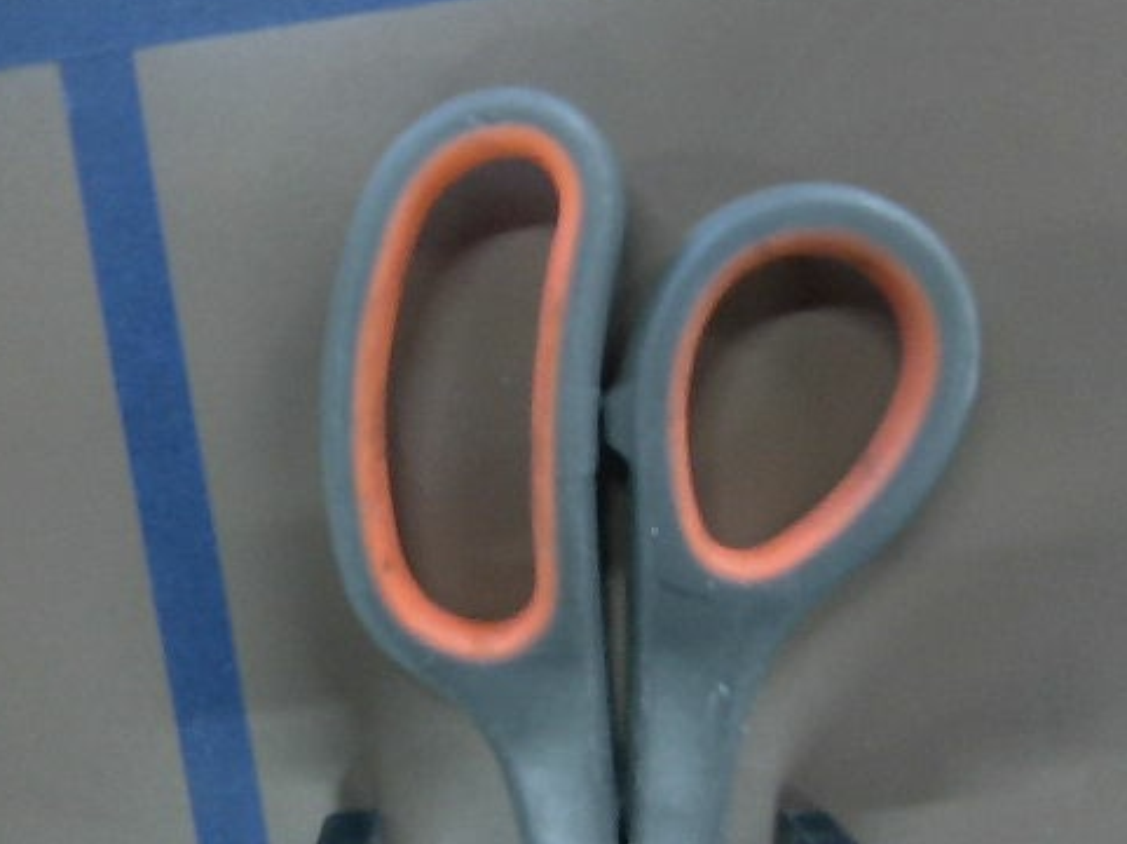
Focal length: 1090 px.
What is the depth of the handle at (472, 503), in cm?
13.9
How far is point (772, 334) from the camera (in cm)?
13.9
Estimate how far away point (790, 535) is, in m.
0.135
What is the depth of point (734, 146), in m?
0.138
